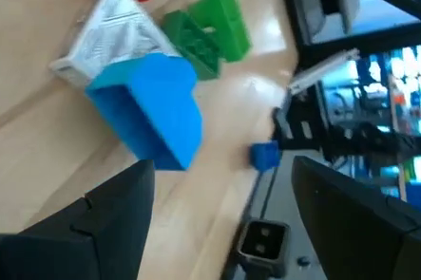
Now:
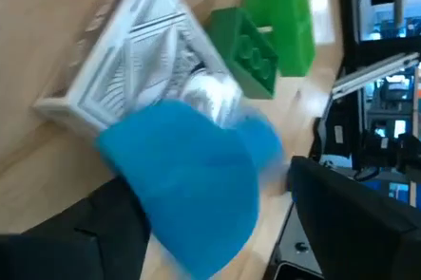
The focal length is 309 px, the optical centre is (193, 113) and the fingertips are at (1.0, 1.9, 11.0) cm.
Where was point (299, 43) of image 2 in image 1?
[234, 37]
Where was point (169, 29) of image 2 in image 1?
[129, 22]
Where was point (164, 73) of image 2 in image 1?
[128, 49]
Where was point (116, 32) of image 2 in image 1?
[94, 21]
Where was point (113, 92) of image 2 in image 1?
[95, 56]
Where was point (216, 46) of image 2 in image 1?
[168, 38]
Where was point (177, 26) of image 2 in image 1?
[135, 20]
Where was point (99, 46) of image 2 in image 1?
[85, 28]
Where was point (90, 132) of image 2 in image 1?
[84, 81]
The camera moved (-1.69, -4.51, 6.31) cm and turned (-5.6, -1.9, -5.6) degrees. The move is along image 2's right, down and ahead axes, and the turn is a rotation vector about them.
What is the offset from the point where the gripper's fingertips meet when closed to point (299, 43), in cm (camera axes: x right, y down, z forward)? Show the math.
Match in image 1: (234, 37)
Lens distortion: small
Without the rotation = (234, 37) rotated by (5.6, 1.9, 5.6) degrees = (255, 9)
Parallax in x = 255 - 299 = -44 px
Pixels from centre = 255 - 193 = 62 px
Depth = (focal length * move right - pixels from centre * move ahead) / parallax = (309 * (-1.69) - 62 * 6.31) / (-44) = (-522.21 - 391.22) / (-44) = -913.43 / (-44) = 20.8 cm
Right of the camera = (x - centre x) * depth / focal length = (299 - 193) * 20.8 / 309 = 7.1 cm
Down from the camera = (y - centre y) * depth / focal length = (43 - 113) * 20.8 / 309 = -4.7 cm
From the fingertips = (right, down, depth) - fingertips = (7.1, -4.7, 20.8) - (1.0, 1.9, 11.0) = (6.1, -6.6, 9.8) cm
Is that point where the fingertips would close? no
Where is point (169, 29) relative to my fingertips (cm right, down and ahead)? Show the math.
Match in image 1: (129, 22)
Lens distortion: small
Without the rotation = (129, 22) rotated by (5.6, 1.9, 5.6) degrees = (148, -17)
Parallax in y = -17 - 29 = -46 px
Pixels from centre = -17 - 113 = -130 px
Depth = (focal length * move down - pixels from centre * move ahead) / parallax = (309 * (-4.51) - (-130) * 6.31) / (-46) = (-1393.59 - (-820.3)) / (-46) = -573.29 / (-46) = 12.5 cm
Right of the camera = (x - centre x) * depth / focal length = (169 - 193) * 12.5 / 309 = -1.0 cm
Down from the camera = (y - centre y) * depth / focal length = (29 - 113) * 12.5 / 309 = -3.4 cm
From the fingertips = (right, down, depth) - fingertips = (-1.0, -3.4, 12.5) - (1.0, 1.9, 11.0) = (-2.0, -5.3, 1.5) cm
Is that point where the fingertips would close? no
